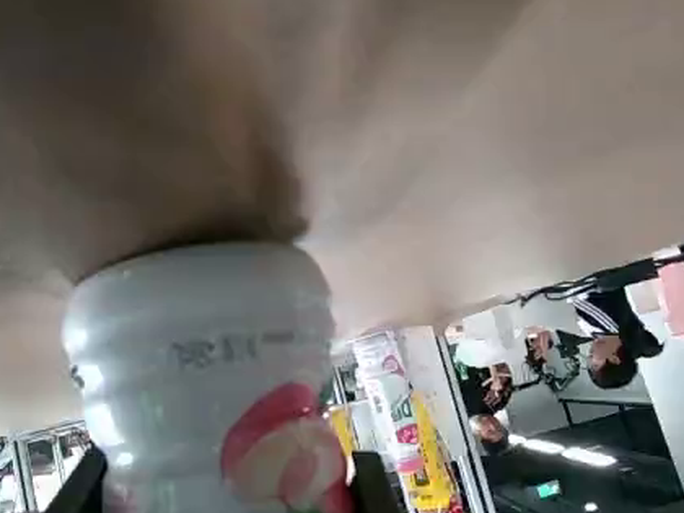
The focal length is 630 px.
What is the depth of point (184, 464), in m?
0.114
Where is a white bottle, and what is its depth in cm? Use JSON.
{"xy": [196, 346], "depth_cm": 11.5}
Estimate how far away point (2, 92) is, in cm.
6.0
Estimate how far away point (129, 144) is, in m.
0.078
